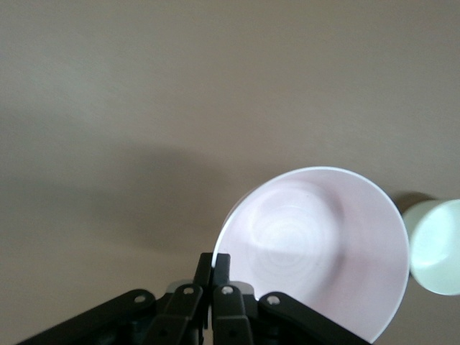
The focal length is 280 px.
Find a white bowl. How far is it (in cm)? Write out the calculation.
Position in the image: (438, 247)
Endpoints: (431, 200), (431, 291)
Size in the image = 291 - 200 = 91 px
True size ≈ 11.4 cm
Depth = focal length · true size / size in the image = 280 · 11.4 / 91 = 35.1 cm
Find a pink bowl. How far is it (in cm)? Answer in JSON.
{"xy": [316, 251], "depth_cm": 20.1}
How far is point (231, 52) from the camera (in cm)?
31.3
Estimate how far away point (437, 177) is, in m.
0.361
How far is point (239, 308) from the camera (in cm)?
10.7
